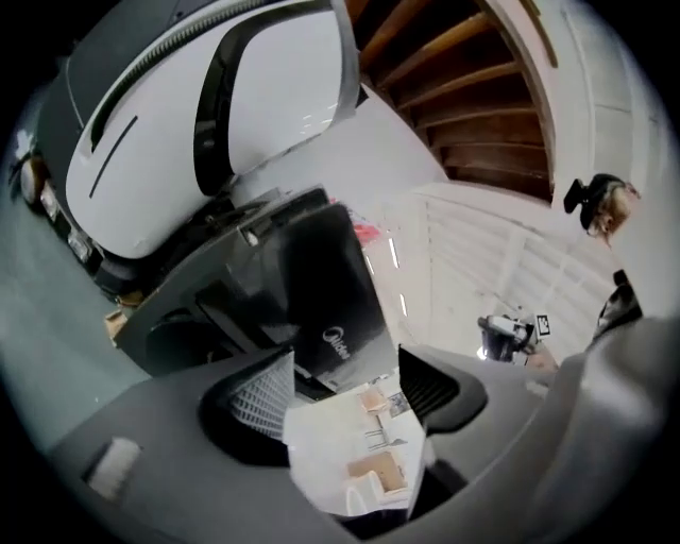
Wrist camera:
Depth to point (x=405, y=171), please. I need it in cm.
152
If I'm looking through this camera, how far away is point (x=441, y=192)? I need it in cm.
170
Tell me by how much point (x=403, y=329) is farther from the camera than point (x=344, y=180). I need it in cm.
411
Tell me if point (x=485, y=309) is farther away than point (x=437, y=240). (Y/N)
N
